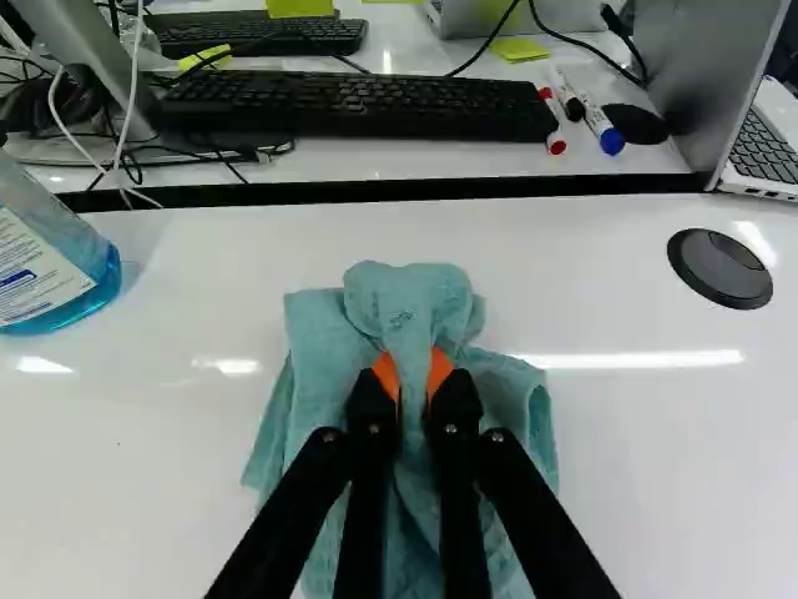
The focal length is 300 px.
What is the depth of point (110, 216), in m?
0.28
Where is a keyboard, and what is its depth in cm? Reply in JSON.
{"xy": [337, 105], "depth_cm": 31.3}
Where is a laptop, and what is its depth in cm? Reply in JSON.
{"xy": [453, 19], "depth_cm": 44.8}
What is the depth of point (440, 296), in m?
0.17
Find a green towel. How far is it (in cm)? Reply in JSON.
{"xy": [405, 311], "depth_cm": 15.4}
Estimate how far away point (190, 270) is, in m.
0.25
